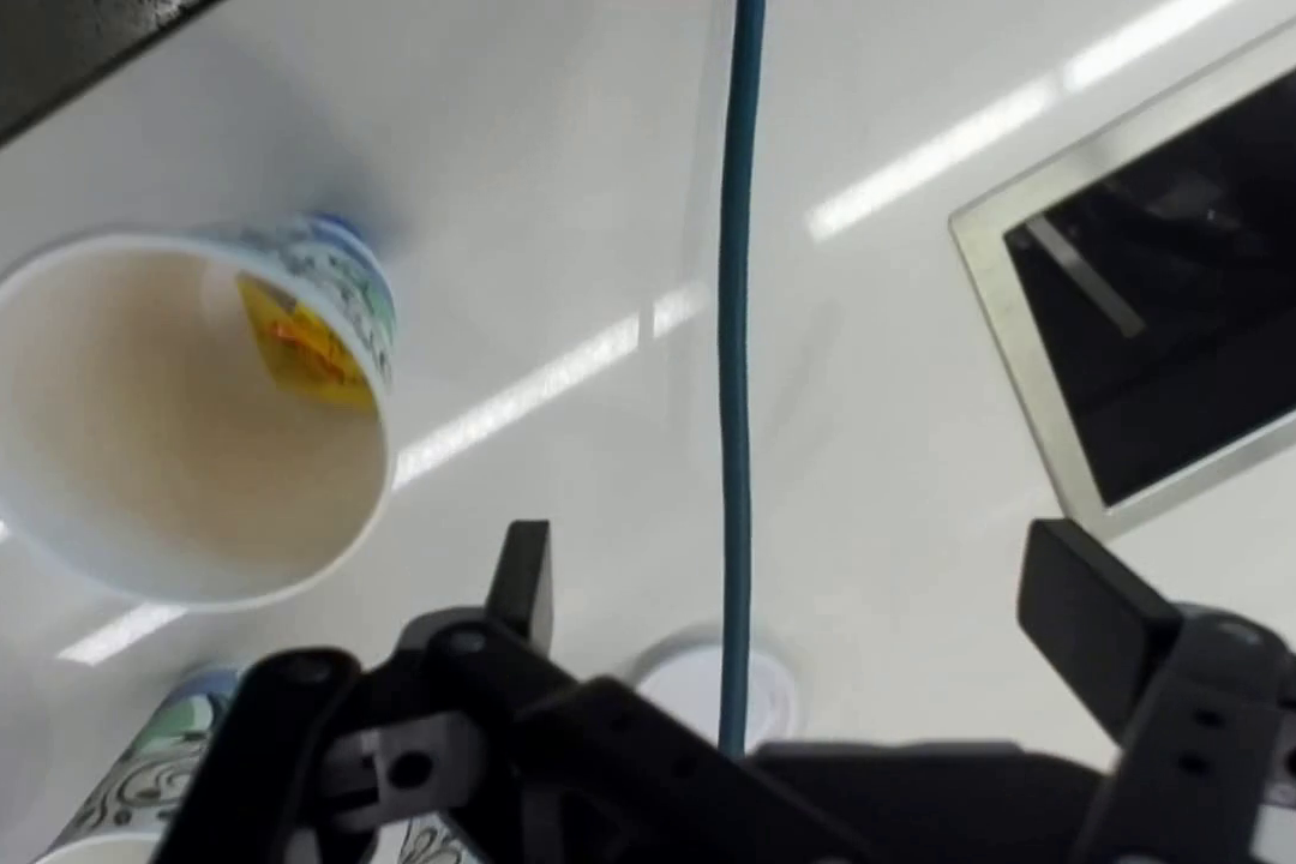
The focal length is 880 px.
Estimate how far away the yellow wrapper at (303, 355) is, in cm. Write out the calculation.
Real size ≈ 5.2 cm
Opposite edges: (239, 278), (346, 407)
Size in the image = sqrt((346 - 239)^2 + (407 - 278)^2) = 168 px
Depth = focal length * real size / size in the image = 880 * 5.2 / 168 = 27.2 cm
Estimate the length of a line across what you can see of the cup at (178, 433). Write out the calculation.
Real size ≈ 8.6 cm
Opposite edges: (163, 231), (192, 607)
Size in the image = sqrt((192 - 163)^2 + (607 - 231)^2) = 377 px
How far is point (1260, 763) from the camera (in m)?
0.09
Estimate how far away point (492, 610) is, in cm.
12.6
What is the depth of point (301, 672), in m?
0.10
